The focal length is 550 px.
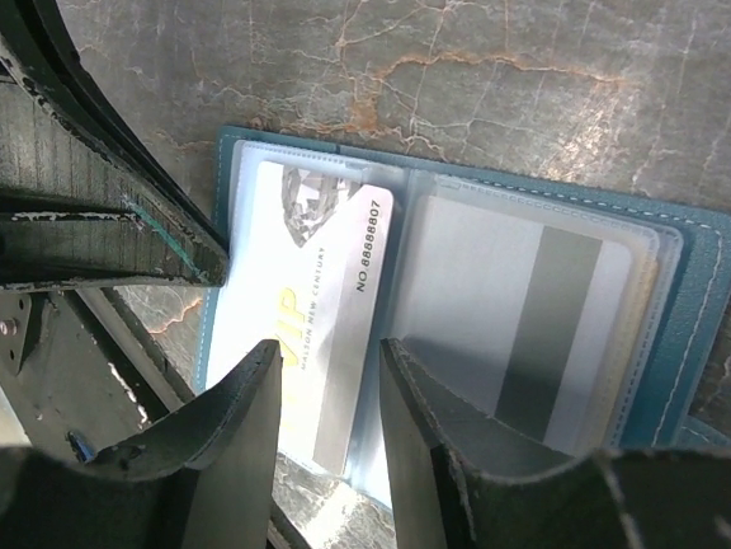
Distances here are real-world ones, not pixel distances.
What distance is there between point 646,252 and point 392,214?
6.2cm

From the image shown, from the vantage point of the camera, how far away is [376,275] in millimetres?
156

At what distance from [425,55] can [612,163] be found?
5.5 centimetres

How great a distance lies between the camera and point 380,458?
0.164 meters

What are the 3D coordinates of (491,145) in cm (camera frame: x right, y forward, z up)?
(3.1, 13.7, 3.2)

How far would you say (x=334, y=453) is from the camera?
0.173 metres

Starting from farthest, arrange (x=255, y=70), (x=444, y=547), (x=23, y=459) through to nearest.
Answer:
(x=255, y=70)
(x=444, y=547)
(x=23, y=459)

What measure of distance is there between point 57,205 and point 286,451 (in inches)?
4.20

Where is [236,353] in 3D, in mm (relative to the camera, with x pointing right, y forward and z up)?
(-46, 193, -28)

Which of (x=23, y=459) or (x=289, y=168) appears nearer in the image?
(x=23, y=459)

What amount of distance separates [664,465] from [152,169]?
0.563 feet

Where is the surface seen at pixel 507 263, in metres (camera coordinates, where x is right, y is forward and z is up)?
(0.034, 0.136, 0.003)

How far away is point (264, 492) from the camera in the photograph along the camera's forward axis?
4.21 inches

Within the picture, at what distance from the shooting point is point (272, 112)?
18.0 centimetres

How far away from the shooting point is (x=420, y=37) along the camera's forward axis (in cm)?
14.5

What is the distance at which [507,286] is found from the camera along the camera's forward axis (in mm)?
136

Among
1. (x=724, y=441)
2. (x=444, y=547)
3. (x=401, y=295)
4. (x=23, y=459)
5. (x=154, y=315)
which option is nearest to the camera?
(x=23, y=459)

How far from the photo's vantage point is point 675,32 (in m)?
0.112

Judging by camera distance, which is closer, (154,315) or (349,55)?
(349,55)

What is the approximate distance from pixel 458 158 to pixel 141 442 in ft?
0.335

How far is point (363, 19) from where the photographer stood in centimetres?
15.5

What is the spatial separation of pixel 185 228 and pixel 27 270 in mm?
51

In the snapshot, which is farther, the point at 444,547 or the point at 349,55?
the point at 349,55
